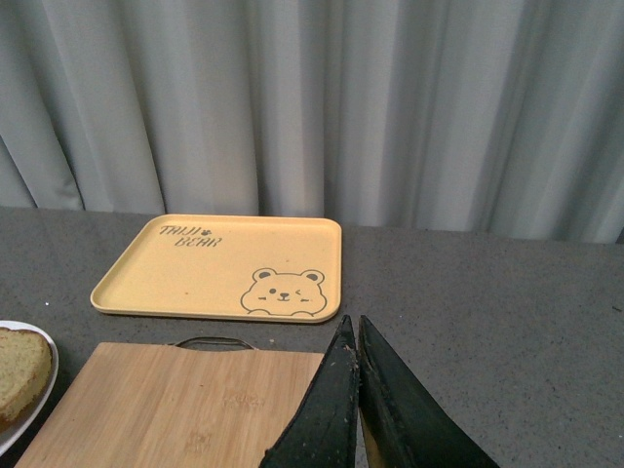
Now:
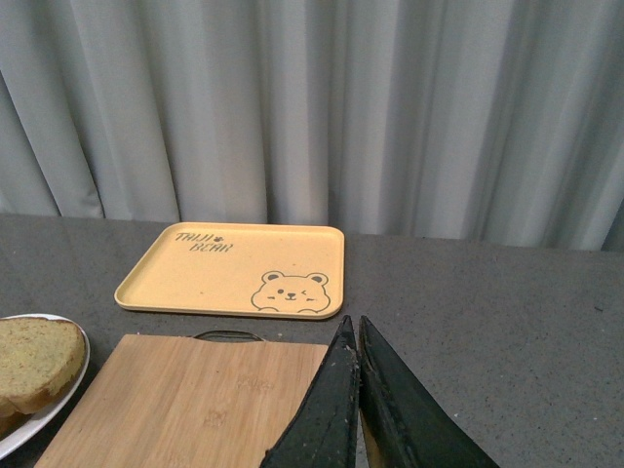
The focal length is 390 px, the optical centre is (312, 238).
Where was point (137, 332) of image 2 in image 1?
[115, 340]
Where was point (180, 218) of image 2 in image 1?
[165, 210]
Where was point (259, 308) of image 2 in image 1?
[249, 310]
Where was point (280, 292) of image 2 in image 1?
[272, 291]
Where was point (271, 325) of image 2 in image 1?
[262, 329]
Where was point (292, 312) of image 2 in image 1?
[284, 315]
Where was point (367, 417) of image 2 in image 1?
on the gripper
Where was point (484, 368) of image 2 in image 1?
[495, 377]
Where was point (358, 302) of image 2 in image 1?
[357, 303]
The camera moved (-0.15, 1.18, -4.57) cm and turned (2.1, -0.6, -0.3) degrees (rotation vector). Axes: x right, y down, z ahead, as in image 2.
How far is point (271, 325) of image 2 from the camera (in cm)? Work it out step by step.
Match in image 1: (262, 329)
Lens distortion: small
With the camera's turn undone = (262, 329) rotated by (-2.1, 0.6, 0.3) degrees = (265, 344)
Disparity in y = 344 - 325 = 19 px
Pixels from centre = 344 - 238 = 106 px
Depth = (focal length * move down - pixels from centre * move ahead) / disparity = (390 * 1.18 - 106 * (-4.57)) / 19 = (460.2 - (-484.42)) / 19 = 944.62 / 19 = 49.7 cm
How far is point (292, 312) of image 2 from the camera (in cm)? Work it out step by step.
Match in image 1: (284, 315)
Lens distortion: small
With the camera's turn undone = (284, 315) rotated by (-2.1, 0.6, 0.3) degrees = (287, 330)
Disparity in y = 330 - 312 = 18 px
Pixels from centre = 330 - 238 = 92 px
Depth = (focal length * move down - pixels from centre * move ahead) / disparity = (390 * 1.18 - 92 * (-4.57)) / 18 = (460.2 - (-420.44)) / 18 = 880.64 / 18 = 48.9 cm
